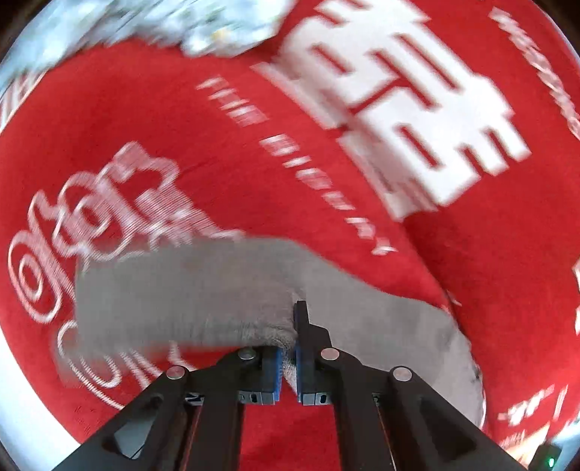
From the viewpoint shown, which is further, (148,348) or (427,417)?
(148,348)

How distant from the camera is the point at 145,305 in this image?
0.343 ft

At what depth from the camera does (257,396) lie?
0.065m

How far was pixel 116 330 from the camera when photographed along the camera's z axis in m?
0.094

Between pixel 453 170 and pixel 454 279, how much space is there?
0.179 meters

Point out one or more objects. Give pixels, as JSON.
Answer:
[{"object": "red blanket", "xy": [250, 150]}]

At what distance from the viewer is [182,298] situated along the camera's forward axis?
4.36 inches

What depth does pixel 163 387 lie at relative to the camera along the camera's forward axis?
54 millimetres

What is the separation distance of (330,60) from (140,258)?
32.3 cm

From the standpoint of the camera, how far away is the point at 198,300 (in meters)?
0.112

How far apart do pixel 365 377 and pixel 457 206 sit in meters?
0.296

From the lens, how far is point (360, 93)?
258mm

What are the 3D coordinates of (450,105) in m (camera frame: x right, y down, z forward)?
(0.204, -0.171, 0.206)

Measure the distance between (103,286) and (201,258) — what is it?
0.069 m

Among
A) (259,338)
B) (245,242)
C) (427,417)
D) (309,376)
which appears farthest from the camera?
(245,242)

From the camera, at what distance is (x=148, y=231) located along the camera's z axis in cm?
13.0

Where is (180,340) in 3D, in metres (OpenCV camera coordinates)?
(-0.056, 0.053, 0.098)

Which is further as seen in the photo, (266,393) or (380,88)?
(380,88)
